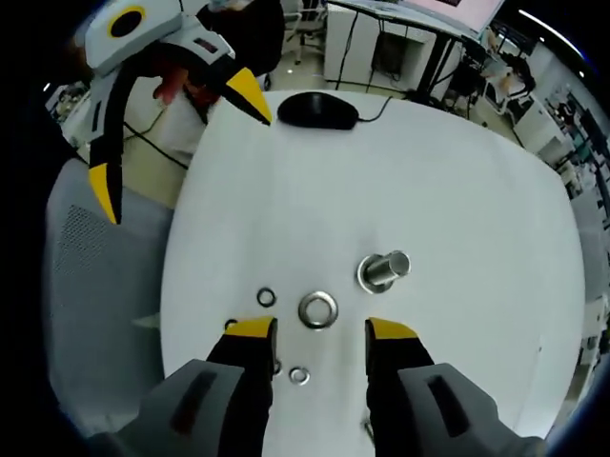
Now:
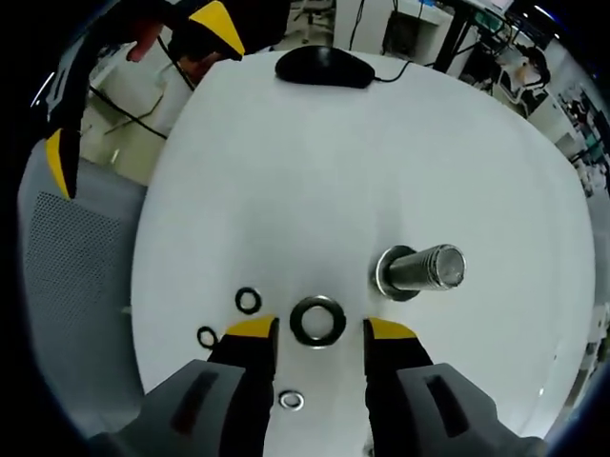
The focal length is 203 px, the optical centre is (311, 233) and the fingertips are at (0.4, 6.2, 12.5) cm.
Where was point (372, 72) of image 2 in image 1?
[356, 115]
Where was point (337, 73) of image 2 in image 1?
[327, 118]
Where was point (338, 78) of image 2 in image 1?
[328, 122]
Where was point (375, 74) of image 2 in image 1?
[358, 116]
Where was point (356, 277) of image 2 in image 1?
[343, 277]
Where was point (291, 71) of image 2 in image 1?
[290, 116]
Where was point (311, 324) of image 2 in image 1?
[314, 313]
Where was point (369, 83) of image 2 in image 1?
[354, 124]
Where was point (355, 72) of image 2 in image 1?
[342, 116]
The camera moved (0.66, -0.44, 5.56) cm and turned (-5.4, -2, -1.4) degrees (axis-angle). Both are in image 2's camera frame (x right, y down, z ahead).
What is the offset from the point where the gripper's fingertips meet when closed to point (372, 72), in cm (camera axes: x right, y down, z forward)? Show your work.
Same point in image 1: (356, 115)
Lens distortion: too large to triangulate
Depth ≈ 16.5 cm
Right of the camera ≈ 6.7 cm
Down from the camera ≈ -17.8 cm
Offset = (right, down, depth) − fingertips = (6.7, -17.8, 16.5) − (0.4, 6.2, 12.5) = (6.3, -24.0, 4.0) cm
Would the fingertips close on that exact spot? no
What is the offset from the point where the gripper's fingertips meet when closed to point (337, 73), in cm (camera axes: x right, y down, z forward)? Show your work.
Same point in image 1: (327, 118)
Lens distortion: too large to triangulate
Depth ≈ 16.3 cm
Right of the camera ≈ 2.7 cm
Down from the camera ≈ -16.8 cm
Offset = (right, down, depth) − fingertips = (2.7, -16.8, 16.3) − (0.4, 6.2, 12.5) = (2.3, -23.0, 3.8) cm
Would the fingertips close on that exact spot? no
